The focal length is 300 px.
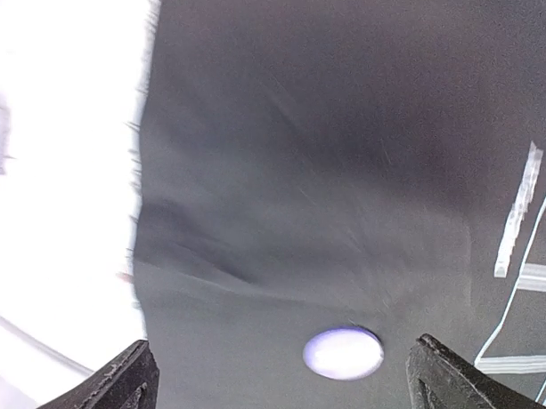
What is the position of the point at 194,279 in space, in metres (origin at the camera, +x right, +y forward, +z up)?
(-0.046, 0.171, -0.044)

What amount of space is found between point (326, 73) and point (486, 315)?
0.175 m

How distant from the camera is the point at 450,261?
14.7 centimetres

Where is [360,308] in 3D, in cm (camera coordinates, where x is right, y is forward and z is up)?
(5.0, 16.2, -5.9)

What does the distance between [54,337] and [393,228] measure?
0.311m

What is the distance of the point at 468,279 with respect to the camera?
0.487 ft

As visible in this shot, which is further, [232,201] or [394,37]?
[232,201]

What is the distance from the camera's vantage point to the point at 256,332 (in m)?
0.176

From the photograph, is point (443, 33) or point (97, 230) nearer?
point (443, 33)

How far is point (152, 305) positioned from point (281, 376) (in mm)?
99

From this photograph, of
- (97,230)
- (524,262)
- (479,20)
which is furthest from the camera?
(97,230)

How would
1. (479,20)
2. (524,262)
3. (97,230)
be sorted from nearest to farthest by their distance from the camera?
(479,20)
(524,262)
(97,230)

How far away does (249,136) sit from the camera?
14.6cm

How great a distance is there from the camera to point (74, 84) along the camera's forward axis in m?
0.153

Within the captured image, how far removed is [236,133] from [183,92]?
36mm

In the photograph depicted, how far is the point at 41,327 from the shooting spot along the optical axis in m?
0.227

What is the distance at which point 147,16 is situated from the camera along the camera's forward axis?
13.6cm

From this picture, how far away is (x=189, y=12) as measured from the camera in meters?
0.132

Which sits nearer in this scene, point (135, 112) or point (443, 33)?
point (443, 33)

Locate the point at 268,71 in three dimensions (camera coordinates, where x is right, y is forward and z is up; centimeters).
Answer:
(-0.2, 13.6, 6.3)

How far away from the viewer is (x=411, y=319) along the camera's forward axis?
0.160m

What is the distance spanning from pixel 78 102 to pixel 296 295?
0.176 meters

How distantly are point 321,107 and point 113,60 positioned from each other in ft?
0.398
